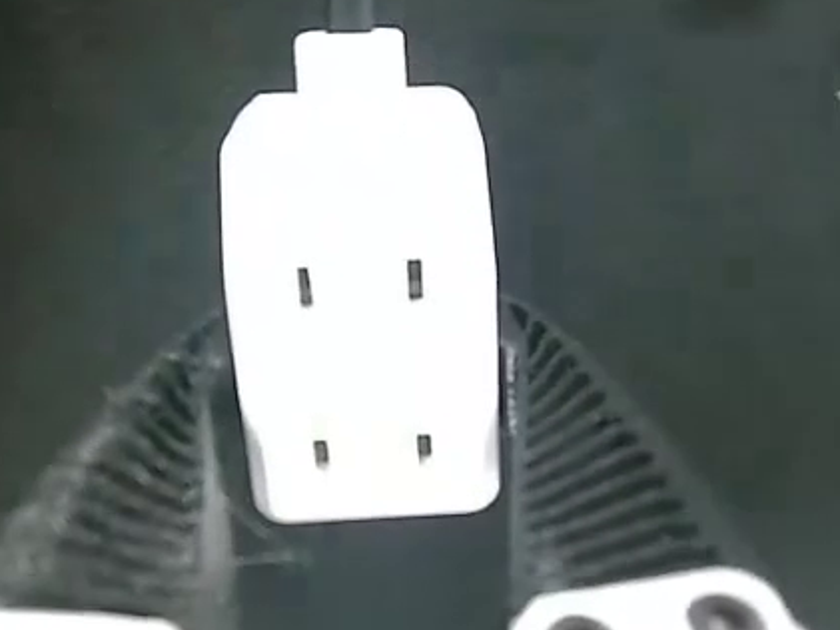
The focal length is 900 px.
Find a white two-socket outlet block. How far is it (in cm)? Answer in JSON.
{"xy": [360, 248], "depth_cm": 11.3}
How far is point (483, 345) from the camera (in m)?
0.12
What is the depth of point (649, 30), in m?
0.21
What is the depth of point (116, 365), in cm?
17.9
